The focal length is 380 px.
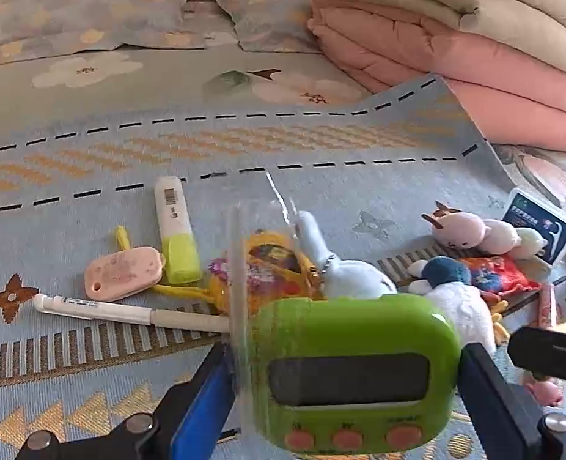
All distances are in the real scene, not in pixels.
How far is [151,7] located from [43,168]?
0.536 meters

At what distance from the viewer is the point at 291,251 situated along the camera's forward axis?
0.244 m

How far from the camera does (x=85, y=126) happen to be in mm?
386

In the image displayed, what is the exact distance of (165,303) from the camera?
23.0 centimetres

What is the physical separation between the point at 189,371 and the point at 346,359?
0.424 ft

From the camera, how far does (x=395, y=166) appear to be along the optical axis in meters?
0.421

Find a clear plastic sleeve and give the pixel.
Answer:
[241, 293]

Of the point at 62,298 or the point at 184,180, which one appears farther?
the point at 184,180

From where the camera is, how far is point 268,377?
10.6 cm

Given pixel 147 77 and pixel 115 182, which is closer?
pixel 115 182

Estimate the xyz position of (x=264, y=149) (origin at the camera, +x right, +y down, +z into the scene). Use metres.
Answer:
(-0.021, -0.085, 0.397)

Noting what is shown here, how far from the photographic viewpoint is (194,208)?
306 mm

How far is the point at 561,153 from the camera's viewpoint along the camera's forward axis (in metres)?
0.660

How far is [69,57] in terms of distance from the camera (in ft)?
1.934

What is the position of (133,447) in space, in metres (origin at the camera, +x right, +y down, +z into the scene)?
(-0.035, 0.046, 0.068)

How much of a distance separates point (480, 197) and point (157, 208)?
357 millimetres

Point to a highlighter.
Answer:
(175,221)

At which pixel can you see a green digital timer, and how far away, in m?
(352, 372), 0.101 m

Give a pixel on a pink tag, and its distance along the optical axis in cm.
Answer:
(121, 271), 22.8 cm

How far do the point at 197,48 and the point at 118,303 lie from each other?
0.607m

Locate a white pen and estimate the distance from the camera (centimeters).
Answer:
(113, 311), 20.8 centimeters

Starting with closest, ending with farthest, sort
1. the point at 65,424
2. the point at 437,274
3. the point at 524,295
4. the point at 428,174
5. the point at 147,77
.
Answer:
1. the point at 65,424
2. the point at 437,274
3. the point at 524,295
4. the point at 428,174
5. the point at 147,77
